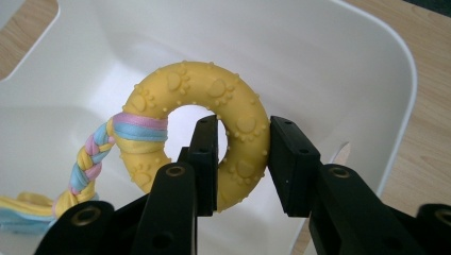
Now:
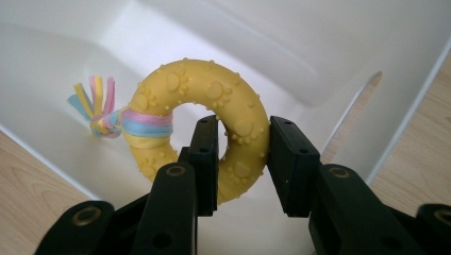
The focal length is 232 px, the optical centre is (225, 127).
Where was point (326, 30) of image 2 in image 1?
[299, 89]
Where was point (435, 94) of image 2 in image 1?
[408, 134]
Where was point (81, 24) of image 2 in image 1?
[68, 93]
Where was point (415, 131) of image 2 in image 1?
[395, 172]
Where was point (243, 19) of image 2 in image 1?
hidden
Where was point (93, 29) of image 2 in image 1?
[79, 95]
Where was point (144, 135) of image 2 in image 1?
moved
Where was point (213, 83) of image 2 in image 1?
moved
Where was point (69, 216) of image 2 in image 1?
on the gripper
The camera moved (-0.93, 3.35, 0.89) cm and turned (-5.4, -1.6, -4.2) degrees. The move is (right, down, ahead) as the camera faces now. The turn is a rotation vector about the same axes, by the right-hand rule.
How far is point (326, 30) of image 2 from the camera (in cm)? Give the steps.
Match in image 1: (299, 89)
Lens distortion: small
Corrected for the turn = (299, 89) rotated by (5.4, 1.6, 4.2) degrees = (311, 72)
Shift in y = 72 - 30 = 42 px
Pixels from centre = 72 - 127 = -55 px
Depth = (focal length · move down - pixels from centre · move ahead) / shift = (232 · 3.35 - (-55) · 0.89) / 42 = (777.2 - (-48.95)) / 42 = 826.15 / 42 = 19.7 cm
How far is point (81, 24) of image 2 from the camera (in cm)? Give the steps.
Match in image 1: (68, 93)
Lens distortion: small
Corrected for the turn = (68, 93) rotated by (5.4, 1.6, 4.2) degrees = (78, 60)
Shift in y = 60 - 24 = 36 px
Pixels from centre = 60 - 127 = -67 px
Depth = (focal length · move down - pixels from centre · move ahead) / shift = (232 · 3.35 - (-67) · 0.89) / 36 = (777.2 - (-59.63)) / 36 = 836.83 / 36 = 23.2 cm
